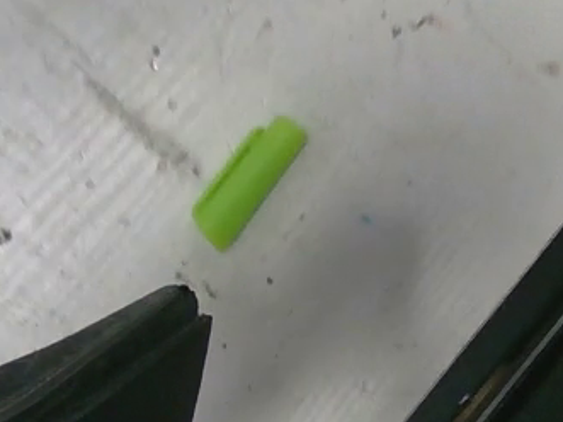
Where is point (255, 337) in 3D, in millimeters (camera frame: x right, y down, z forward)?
(-7, 38, 226)

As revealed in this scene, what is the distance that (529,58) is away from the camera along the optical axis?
22.7 centimetres

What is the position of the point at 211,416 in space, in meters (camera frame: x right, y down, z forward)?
(-0.020, 0.061, 0.226)

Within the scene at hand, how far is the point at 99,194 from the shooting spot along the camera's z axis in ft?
0.730

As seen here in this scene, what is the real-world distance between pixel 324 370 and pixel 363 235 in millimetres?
43

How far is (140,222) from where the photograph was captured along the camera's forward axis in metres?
0.223

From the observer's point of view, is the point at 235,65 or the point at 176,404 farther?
the point at 235,65

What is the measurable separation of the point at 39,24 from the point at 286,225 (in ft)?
0.291

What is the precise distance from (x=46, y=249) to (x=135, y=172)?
3.2 centimetres

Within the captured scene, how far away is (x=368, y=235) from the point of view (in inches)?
8.92

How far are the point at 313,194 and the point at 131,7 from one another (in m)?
0.074

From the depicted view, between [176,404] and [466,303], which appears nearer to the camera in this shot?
[176,404]

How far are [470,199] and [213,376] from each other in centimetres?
9.5

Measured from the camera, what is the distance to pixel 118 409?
0.368 ft

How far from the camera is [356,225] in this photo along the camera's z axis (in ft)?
0.742

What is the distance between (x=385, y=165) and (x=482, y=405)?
8.4 cm

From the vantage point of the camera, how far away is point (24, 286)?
0.728ft

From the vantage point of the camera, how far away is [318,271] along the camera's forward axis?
0.742 feet

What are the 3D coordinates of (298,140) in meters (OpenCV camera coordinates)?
(0.006, -0.021, 0.221)

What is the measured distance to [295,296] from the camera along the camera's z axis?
0.226 meters
